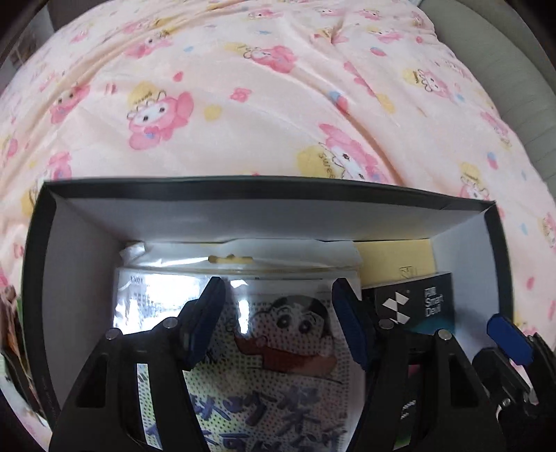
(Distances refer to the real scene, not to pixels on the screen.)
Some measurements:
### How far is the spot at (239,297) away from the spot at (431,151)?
Approximately 253 mm

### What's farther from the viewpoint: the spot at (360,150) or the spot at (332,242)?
The spot at (360,150)

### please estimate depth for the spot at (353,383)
Approximately 107 mm

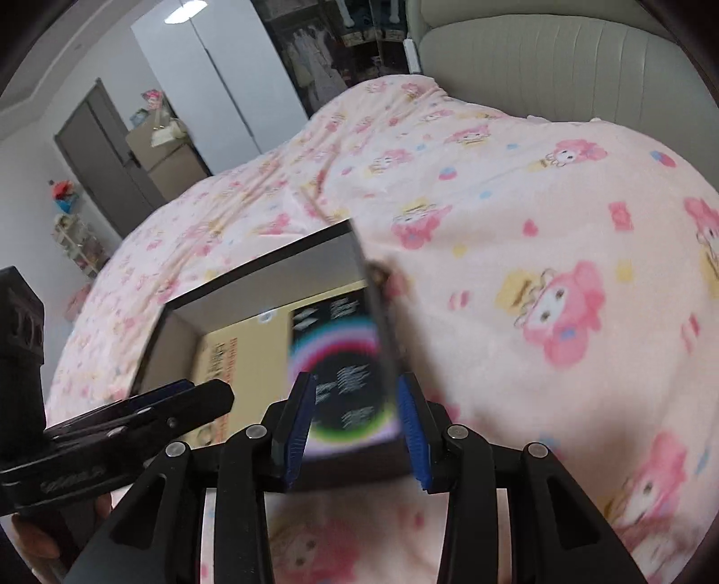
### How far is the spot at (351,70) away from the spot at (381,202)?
Approximately 1663 mm

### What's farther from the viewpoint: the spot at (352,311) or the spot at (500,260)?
The spot at (352,311)

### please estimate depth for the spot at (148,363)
Approximately 277 mm

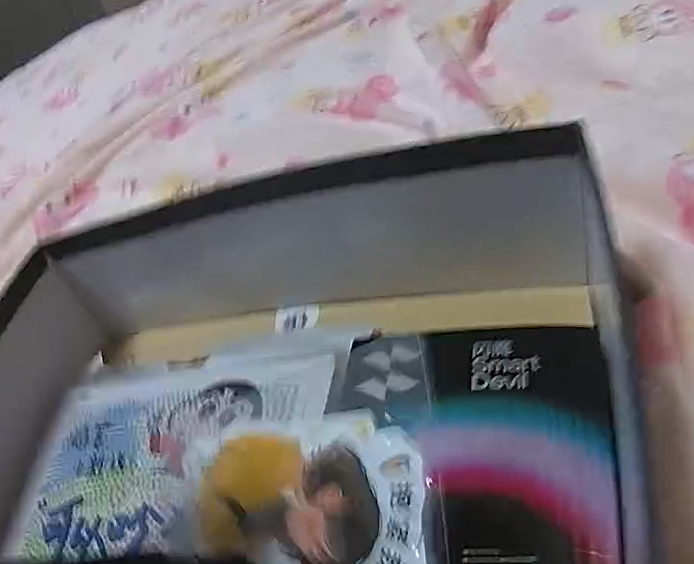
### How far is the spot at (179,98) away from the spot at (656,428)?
Approximately 620 mm

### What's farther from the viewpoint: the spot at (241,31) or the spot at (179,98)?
The spot at (241,31)

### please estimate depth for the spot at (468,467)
Approximately 192 mm

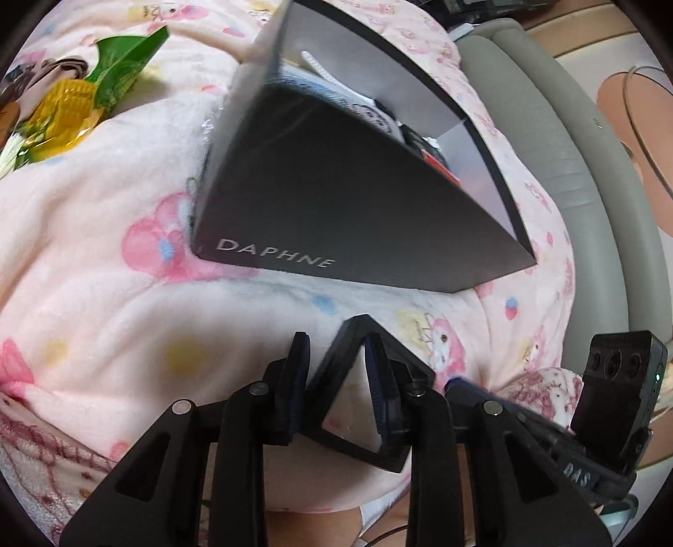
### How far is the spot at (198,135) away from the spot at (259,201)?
Approximately 101 mm

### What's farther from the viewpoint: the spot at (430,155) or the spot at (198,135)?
The spot at (430,155)

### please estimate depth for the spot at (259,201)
Approximately 94 mm

